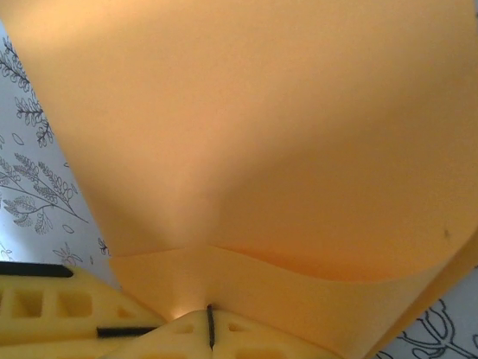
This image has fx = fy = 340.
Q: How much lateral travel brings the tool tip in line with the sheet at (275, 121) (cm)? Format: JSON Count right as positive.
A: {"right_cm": 1.1}
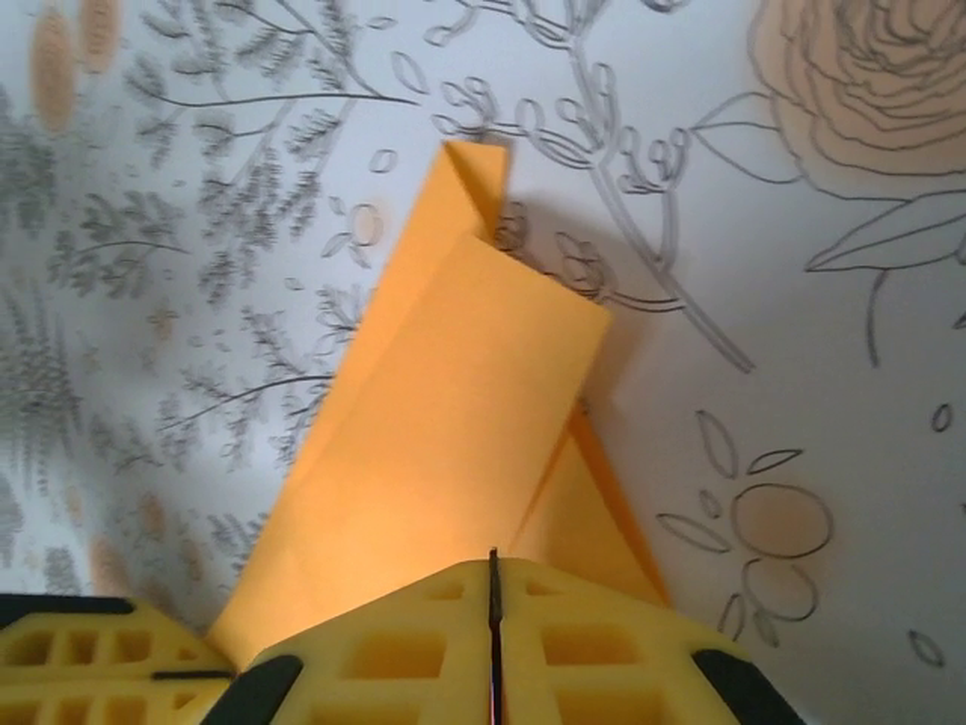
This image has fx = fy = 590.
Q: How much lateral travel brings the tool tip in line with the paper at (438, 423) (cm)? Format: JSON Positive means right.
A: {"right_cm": -1.0}
